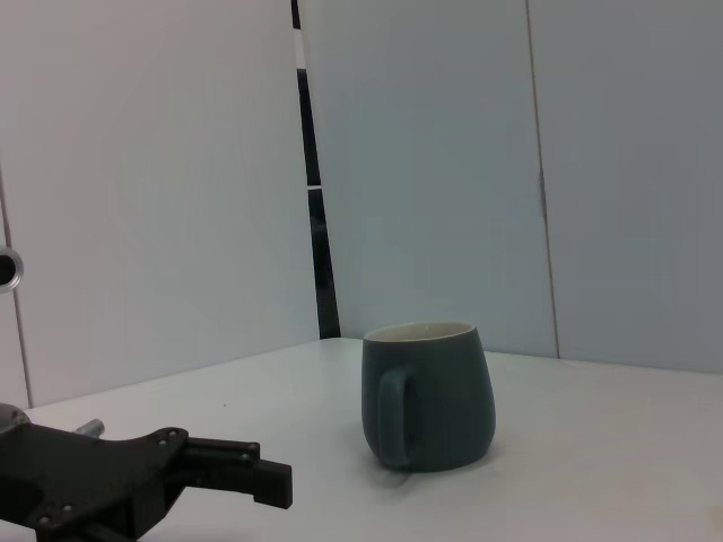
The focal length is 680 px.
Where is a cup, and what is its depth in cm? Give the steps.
Location: (427, 403)
Edge pixels: (362, 400), (491, 393)
Apparent size = √((491 − 362)² + (400 − 393)²) = 129 px
True size ≈ 8.9 cm
Depth = focal length × true size / apparent size = 680 × 8.9 / 129 = 46.9 cm
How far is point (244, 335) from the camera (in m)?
0.95
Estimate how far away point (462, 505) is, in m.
0.39
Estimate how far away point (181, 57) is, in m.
0.89
